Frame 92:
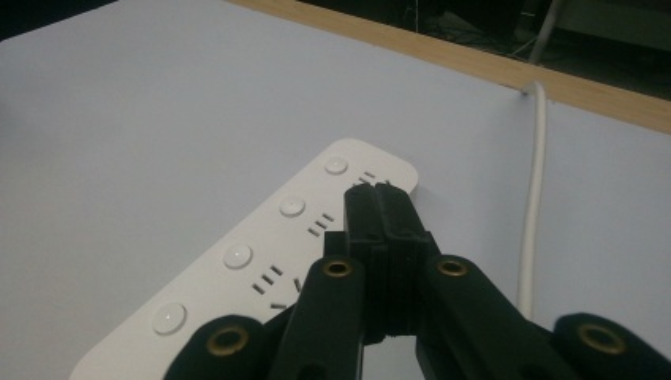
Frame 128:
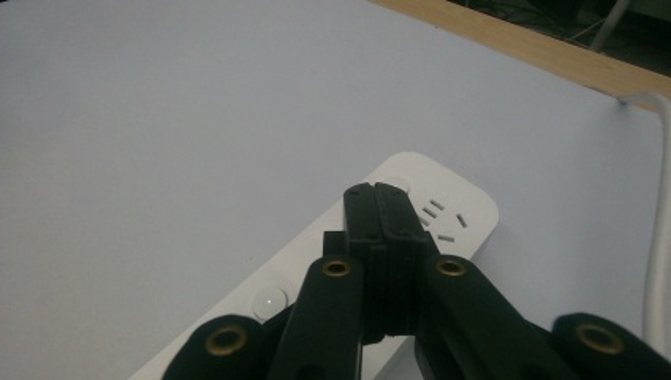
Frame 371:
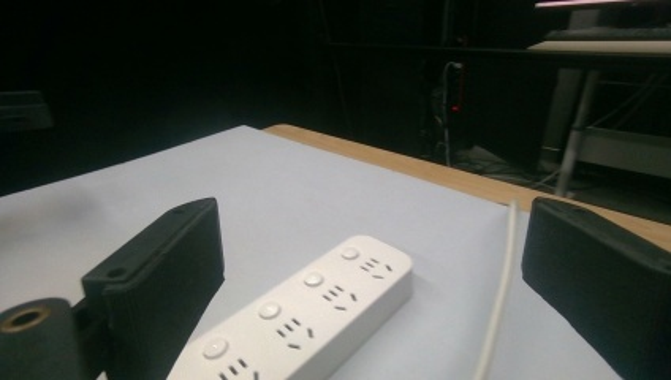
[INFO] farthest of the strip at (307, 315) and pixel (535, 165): Pixel (535, 165)
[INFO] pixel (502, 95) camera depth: 1930 mm
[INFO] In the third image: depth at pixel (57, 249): 372 mm
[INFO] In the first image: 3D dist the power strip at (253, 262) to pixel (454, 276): 133 mm
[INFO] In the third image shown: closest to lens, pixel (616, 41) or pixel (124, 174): Pixel (124, 174)
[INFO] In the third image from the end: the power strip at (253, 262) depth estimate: 181 mm
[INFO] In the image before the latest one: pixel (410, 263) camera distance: 77 mm
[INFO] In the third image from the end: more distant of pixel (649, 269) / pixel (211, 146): Pixel (211, 146)
